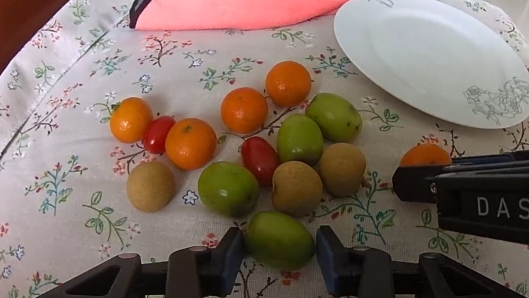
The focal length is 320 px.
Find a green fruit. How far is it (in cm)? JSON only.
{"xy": [279, 241], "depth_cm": 14.9}
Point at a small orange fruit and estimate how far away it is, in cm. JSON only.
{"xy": [129, 120], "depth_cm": 19.5}
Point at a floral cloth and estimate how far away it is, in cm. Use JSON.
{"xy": [31, 193], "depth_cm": 18.6}
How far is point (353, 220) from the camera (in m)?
0.18
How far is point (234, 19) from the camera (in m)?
0.29
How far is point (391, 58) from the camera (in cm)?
26.2
